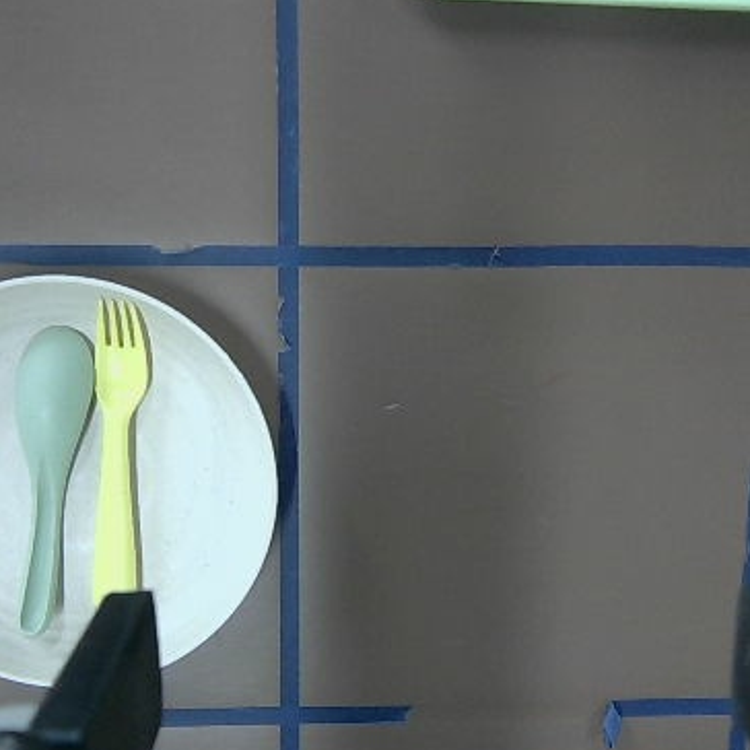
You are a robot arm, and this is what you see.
**Question:** Drag the yellow fork at (116,450) horizontally toward the nearest side edge of the frame. Which of its sides is at the front, left or right?
**Answer:** left

**Question:** Suppose a robot drags the yellow fork at (116,450) a little to the left. Relative to the image, is that away from the centre or toward the centre?
**Answer:** away from the centre

